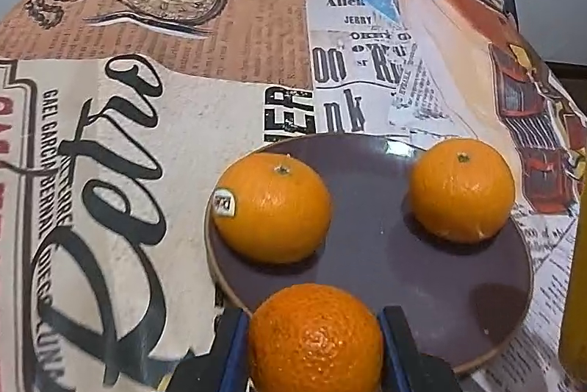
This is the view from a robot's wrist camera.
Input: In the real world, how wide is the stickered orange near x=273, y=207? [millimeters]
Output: about 61mm
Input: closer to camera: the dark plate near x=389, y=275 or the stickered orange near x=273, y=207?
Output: the stickered orange
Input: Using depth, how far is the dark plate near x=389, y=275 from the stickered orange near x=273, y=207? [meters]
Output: about 0.081m
